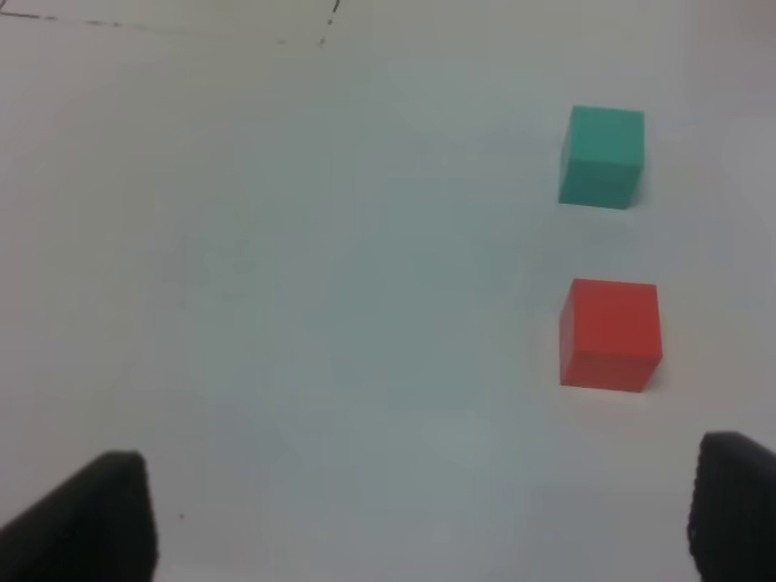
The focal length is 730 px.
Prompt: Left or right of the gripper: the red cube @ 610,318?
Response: right

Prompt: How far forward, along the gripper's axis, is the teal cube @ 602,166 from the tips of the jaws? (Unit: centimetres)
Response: approximately 29.6 centimetres

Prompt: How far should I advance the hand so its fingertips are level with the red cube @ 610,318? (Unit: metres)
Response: approximately 0.211 metres

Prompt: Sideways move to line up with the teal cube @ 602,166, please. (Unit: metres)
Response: right by 0.114 metres

